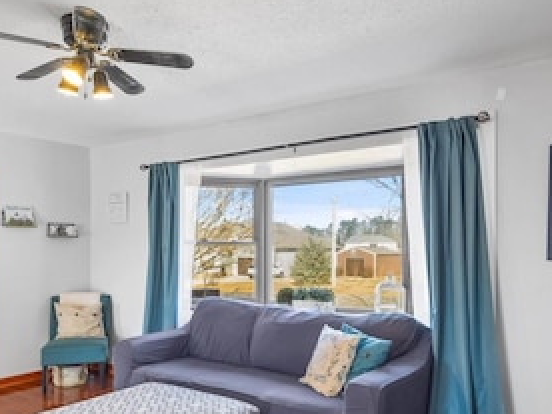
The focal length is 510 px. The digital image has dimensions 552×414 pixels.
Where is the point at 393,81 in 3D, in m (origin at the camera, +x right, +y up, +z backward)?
(0.76, 0.81, -3.40)

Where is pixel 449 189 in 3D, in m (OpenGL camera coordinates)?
(1.07, 0.10, -3.18)

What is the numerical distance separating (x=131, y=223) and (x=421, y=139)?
300 cm

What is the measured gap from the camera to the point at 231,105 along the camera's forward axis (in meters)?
3.93

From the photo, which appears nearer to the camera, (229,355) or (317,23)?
(317,23)

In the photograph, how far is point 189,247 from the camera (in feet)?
14.9

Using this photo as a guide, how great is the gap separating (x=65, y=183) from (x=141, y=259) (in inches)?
45.1

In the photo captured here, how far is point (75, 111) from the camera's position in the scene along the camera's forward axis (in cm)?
411

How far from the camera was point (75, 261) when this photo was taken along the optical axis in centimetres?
525

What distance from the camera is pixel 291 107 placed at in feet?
13.2

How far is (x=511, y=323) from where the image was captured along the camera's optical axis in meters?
2.98

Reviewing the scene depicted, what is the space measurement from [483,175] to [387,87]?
0.89 meters

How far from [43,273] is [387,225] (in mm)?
3363

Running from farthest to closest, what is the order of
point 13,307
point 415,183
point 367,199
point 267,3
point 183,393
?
point 13,307
point 367,199
point 415,183
point 183,393
point 267,3

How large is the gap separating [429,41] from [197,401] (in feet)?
7.49

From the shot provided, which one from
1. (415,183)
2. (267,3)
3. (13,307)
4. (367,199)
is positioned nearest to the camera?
(267,3)

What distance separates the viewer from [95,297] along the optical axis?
495cm

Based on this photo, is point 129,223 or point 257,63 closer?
point 257,63

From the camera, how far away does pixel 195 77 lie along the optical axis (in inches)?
130

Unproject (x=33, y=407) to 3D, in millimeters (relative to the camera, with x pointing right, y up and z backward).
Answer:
(-1957, -1622, -3987)

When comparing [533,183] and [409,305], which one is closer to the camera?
[533,183]

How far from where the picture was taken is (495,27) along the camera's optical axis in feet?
8.44

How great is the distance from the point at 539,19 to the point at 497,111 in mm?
710
